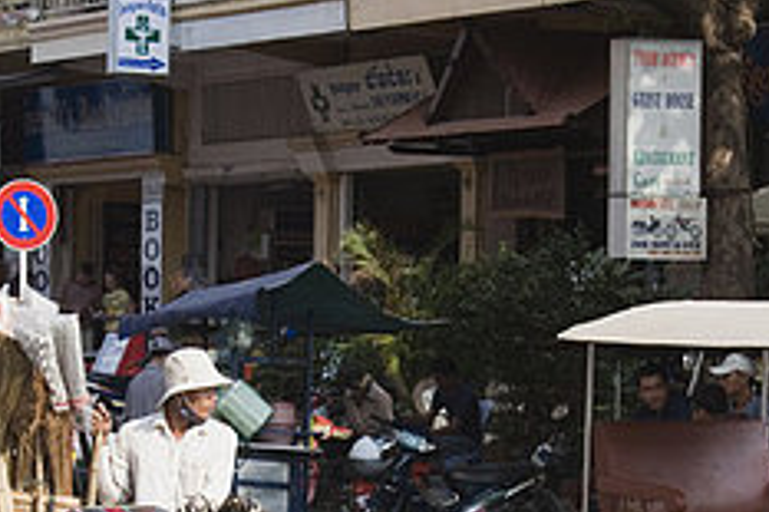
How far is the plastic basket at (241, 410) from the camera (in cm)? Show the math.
Endpoints: (222, 389), (263, 430)
Actual size ~ 24.2 cm
Apparent size = sqrt((263 - 222)**2 + (430 - 389)**2) = 58 px
Focal length ~ 2280 px
Depth = focal length * actual size / apparent size = 2280 * 24.2 / 58 = 951.3 cm
